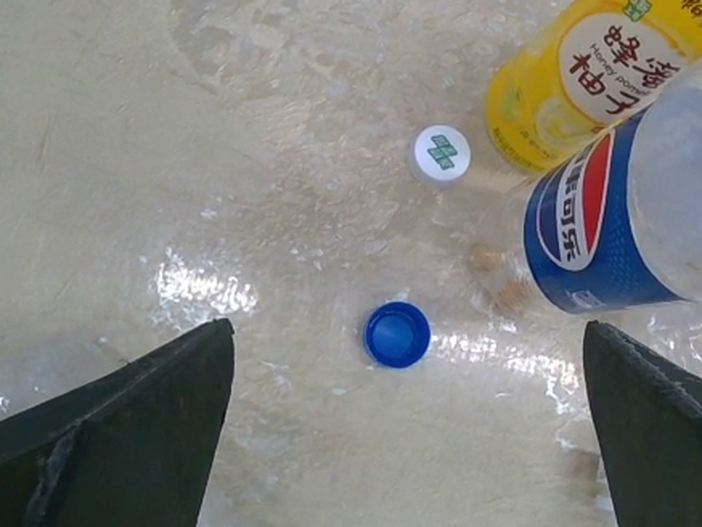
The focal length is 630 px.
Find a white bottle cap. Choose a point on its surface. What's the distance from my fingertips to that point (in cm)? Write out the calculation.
Where the fingertips would meet: pixel (406, 336), depth ≈ 14.8 cm
White bottle cap: pixel (439, 151), depth ≈ 30.8 cm
Ahead = object depth − fingertip depth = 30.8 − 14.8 = 16.0 cm
Right of the fingertips ≈ 0.7 cm
Down from the fingertips ≈ -6.4 cm
Total distance = √(ahead² + right² + down²) = √(16.0² + 0.7² + (-6.4)²) = 17.2 cm
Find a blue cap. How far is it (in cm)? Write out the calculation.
Location: (395, 336)
Opposite edges: (397, 301), (397, 367)
Span in pixels = 367 − 301 = 66 px
Physical span ≈ 3.0 cm
Depth = focal length × physical span / span in pixels = 630 × 3.0 / 66 = 28.6 cm
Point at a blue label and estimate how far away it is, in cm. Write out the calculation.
Location: (585, 261)
Opposite edges: (578, 156), (608, 309)
Span in pixels = √((608 − 578)² + (309 − 156)²) = 156 px
Physical span ≈ 5.5 cm
Depth = focal length × physical span / span in pixels = 630 × 5.5 / 156 = 22.2 cm
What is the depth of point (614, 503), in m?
0.124
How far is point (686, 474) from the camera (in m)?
0.088
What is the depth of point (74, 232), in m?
0.273
